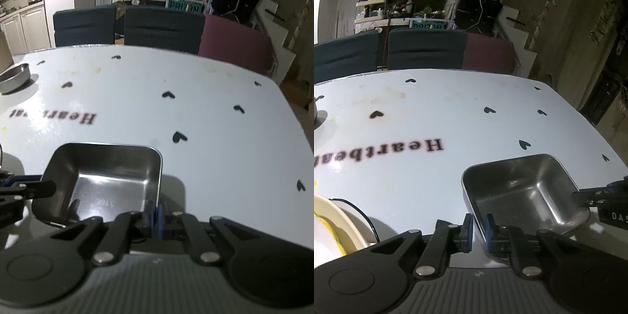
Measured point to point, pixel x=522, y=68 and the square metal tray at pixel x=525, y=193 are 2.33 meters apart.
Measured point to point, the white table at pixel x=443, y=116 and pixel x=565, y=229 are 0.28 meters apart.
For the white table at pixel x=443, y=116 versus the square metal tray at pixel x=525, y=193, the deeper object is the white table.
